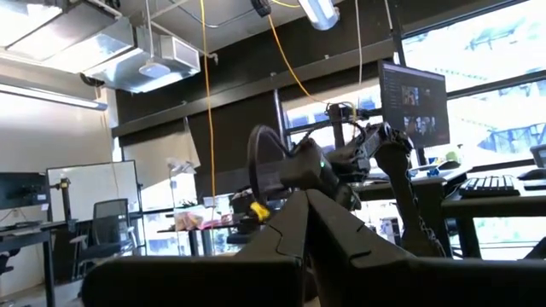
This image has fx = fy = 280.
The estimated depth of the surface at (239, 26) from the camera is 335.5 cm.
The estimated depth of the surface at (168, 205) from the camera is 388.7 cm.
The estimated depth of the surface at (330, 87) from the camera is 320.0 cm.
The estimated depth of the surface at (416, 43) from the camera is 307.2 cm.
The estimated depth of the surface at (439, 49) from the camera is 299.6 cm.
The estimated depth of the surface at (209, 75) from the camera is 375.0 cm.
